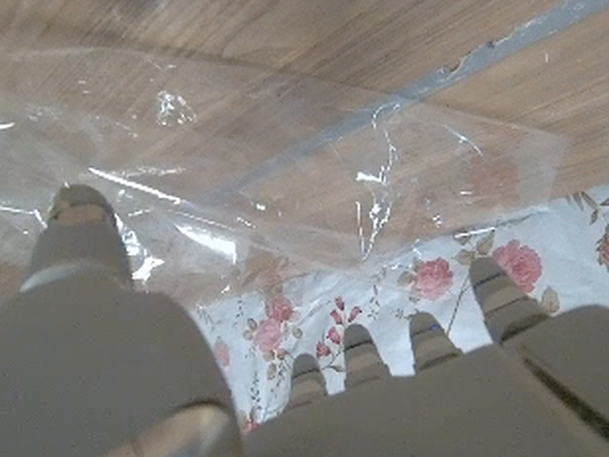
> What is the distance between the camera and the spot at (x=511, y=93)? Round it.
Approximately 30 centimetres.
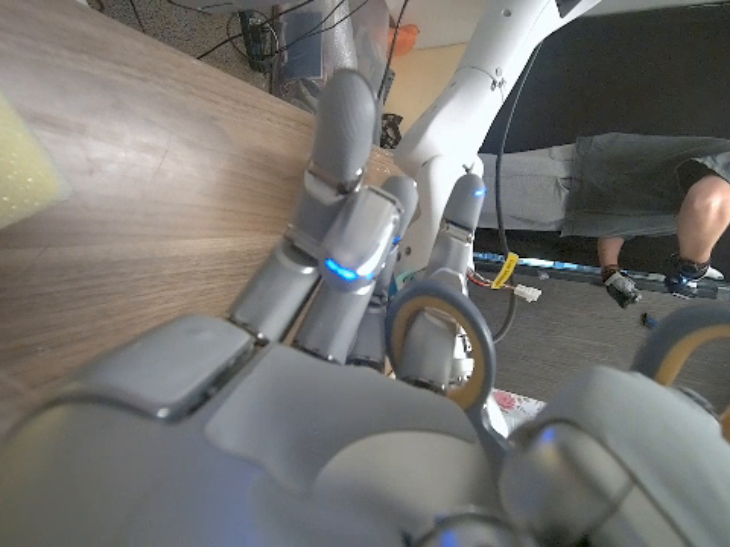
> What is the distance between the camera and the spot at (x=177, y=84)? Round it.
Approximately 23 centimetres.
